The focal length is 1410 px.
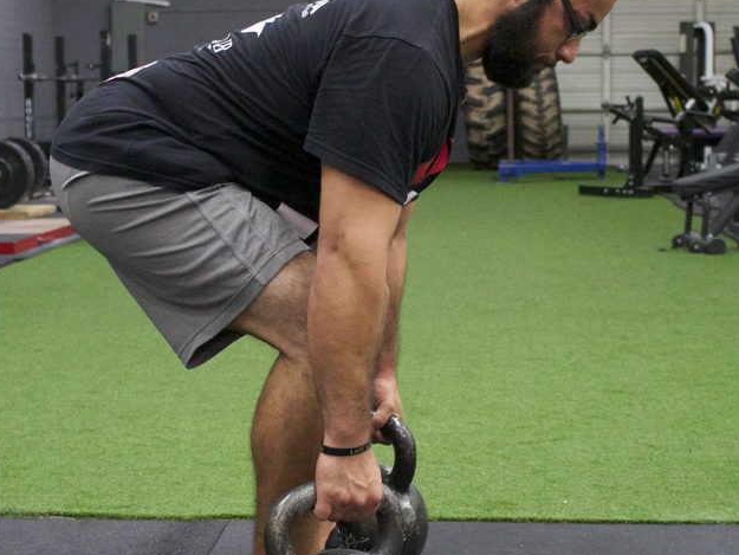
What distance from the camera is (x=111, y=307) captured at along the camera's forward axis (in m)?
4.67

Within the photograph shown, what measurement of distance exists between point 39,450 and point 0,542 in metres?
0.57

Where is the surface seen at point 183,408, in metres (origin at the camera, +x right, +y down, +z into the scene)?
(-0.41, 0.29, 3.08)

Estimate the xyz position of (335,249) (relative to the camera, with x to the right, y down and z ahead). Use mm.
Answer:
(-35, -28, 1415)

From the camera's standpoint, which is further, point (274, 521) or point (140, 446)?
point (140, 446)

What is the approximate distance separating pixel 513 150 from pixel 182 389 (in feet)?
28.1

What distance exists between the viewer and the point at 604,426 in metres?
2.87

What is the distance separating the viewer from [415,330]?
4118 mm

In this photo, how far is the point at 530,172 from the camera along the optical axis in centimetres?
1080

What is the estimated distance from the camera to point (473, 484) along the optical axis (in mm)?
2437

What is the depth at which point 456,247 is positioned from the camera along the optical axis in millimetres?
6315

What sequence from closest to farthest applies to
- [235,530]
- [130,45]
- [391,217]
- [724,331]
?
[391,217]
[235,530]
[724,331]
[130,45]

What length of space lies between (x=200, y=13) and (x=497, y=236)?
6.34 meters

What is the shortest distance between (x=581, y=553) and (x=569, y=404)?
40.5 inches

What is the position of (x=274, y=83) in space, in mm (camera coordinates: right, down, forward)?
(-106, -218, 1582)

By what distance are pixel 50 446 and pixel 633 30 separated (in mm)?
10432

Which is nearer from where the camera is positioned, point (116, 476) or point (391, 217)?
point (391, 217)

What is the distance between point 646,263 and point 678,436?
2.95m

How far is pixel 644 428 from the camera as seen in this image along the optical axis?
9.35 ft

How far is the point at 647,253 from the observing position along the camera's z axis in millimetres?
5992

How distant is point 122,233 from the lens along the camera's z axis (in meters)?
1.65

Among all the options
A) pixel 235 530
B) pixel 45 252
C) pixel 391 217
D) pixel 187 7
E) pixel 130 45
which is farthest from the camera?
pixel 187 7

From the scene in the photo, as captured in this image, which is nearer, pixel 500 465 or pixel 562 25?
pixel 562 25
